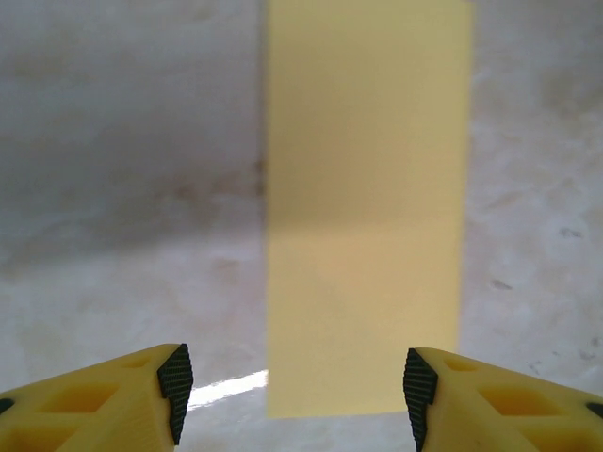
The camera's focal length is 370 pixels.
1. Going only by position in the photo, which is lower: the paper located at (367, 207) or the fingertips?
The fingertips.
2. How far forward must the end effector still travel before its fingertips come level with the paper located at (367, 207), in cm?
9.7 centimeters.
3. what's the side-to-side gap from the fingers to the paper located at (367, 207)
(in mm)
34 millimeters right.
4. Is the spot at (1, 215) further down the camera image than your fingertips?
No.
